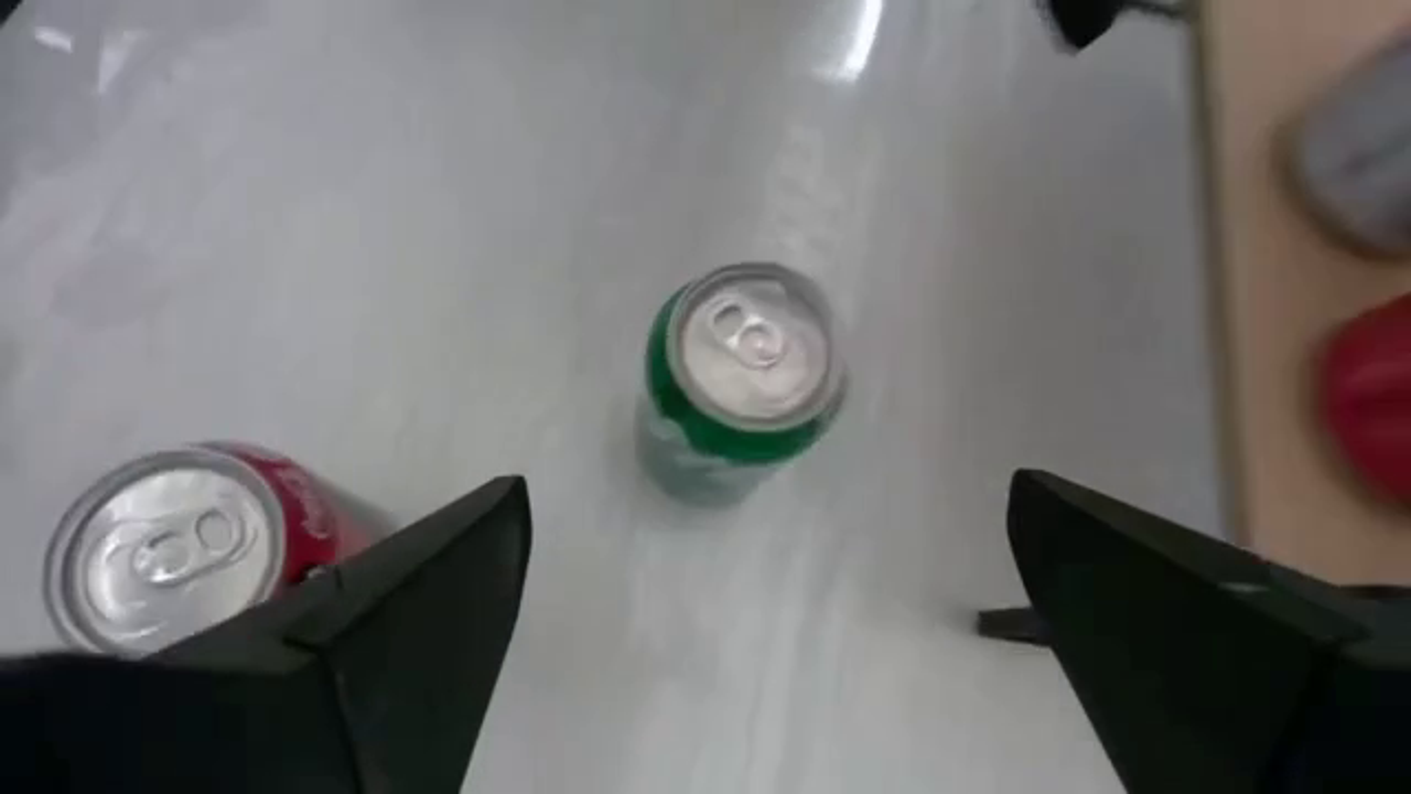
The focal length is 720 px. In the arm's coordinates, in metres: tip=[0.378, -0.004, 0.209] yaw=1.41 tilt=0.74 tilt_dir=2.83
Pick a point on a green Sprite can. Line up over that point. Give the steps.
Green Sprite can: pixel (746, 378)
Where the gripper would land: (660, 624)
Offset right in the image ≈ 0.013 m
Offset up in the image ≈ 0.062 m
Image right, in the arm's axes = (cos(yaw), sin(yaw)) = (cos(1.41), sin(1.41)) = (0.160, 0.987)
Image up, in the arm's axes = (-sin(yaw), cos(yaw)) = (-0.987, 0.160)
Move = offset right * image right + offset up * image up = 0.013 * (0.160, 0.987) + 0.062 * (-0.987, 0.160) = (-0.059, 0.023) m
Target = tip + move = (0.378, -0.004) + (-0.059, 0.023) = (0.319, 0.019) m
Distance to move = sqrt((-0.059)^2 + 0.023^2) = 0.063 m
Lined up before the move (within 0.02 m)? 0.063 >= 0.02, so no
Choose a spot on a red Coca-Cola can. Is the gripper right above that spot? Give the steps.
Red Coca-Cola can: pixel (208, 526)
Where the gripper would land: (660, 624)
Offset right in the image ≈ -0.126 m
Offset up in the image ≈ 0.013 m
Image right, in the arm's axes = (cos(yaw), sin(yaw)) = (cos(1.41), sin(1.41)) = (0.160, 0.987)
Image up, in the arm's axes = (-sin(yaw), cos(yaw)) = (-0.987, 0.160)
Move = offset right * image right + offset up * image up = -0.126 * (0.160, 0.987) + 0.013 * (-0.987, 0.160) = (-0.033, -0.122) m
Target = tip + move = (0.378, -0.004) + (-0.033, -0.122) = (0.345, -0.126) m
Distance to move = sqrt((-0.033)^2 + (-0.122)^2) = 0.126 m
Lined up (within 0.02 m)? 0.126 >= 0.02, so no
